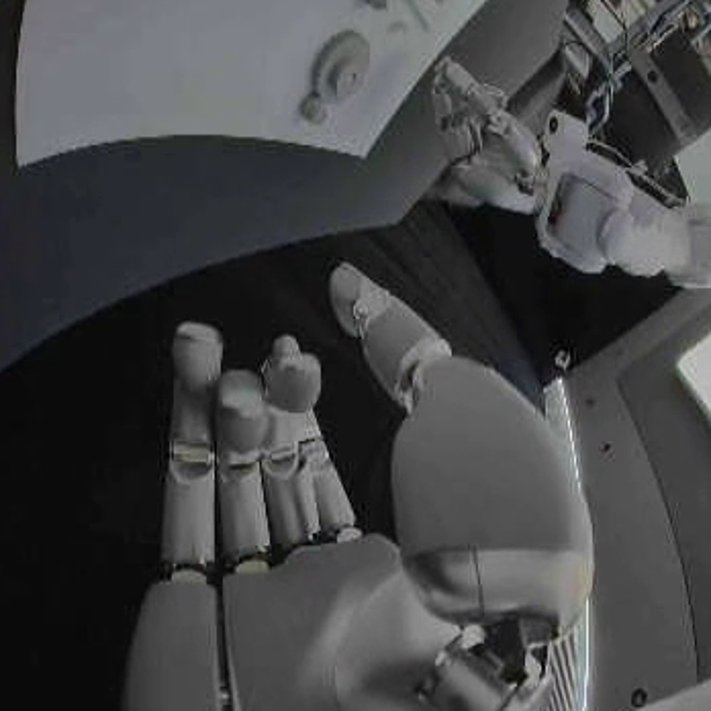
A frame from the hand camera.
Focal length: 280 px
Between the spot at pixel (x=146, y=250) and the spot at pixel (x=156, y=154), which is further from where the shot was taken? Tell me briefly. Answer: Probably the spot at pixel (x=146, y=250).
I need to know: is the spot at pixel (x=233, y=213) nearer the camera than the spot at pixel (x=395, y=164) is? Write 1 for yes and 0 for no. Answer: 1
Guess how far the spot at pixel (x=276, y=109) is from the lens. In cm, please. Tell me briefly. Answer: 20.2 centimeters.
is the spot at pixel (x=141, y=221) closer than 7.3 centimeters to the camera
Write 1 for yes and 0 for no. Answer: 0
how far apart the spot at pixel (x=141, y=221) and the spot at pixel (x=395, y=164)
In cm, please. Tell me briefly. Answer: Estimated: 44.5 centimeters.
